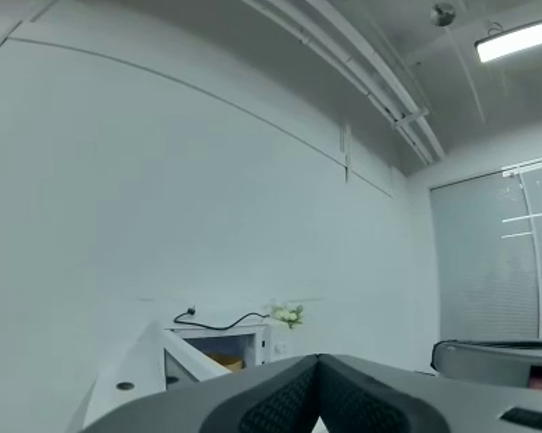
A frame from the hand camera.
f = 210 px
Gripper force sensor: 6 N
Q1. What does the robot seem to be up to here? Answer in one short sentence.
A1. It seems to be working near an open white box with something brown inside.

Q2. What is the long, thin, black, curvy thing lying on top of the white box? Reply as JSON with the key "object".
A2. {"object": "cable"}

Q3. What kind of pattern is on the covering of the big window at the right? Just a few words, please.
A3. Fine horizontal lines

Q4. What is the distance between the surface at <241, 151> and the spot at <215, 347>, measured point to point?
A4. 3.6 ft.

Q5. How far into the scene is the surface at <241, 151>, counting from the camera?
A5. 4.3 ft.

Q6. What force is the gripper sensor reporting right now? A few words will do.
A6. 6 N

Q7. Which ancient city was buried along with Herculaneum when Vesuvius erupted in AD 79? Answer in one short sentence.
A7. The city was Pompeii.

